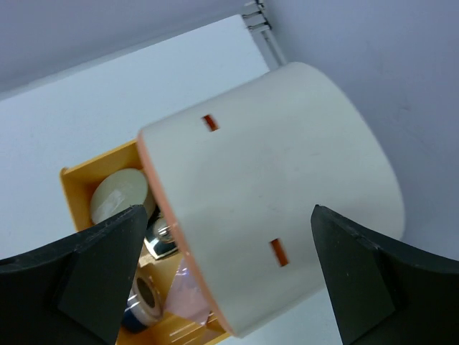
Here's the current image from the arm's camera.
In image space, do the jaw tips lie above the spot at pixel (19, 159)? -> No.
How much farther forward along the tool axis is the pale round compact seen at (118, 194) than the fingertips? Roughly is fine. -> Still 11 centimetres.
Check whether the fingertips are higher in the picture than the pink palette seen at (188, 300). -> Yes.
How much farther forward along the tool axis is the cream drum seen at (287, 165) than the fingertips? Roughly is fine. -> Still 6 centimetres.
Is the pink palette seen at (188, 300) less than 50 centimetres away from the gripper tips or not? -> Yes.
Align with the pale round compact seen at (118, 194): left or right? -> My answer: left.
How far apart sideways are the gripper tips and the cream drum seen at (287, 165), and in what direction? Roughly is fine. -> 4 centimetres to the right or so.
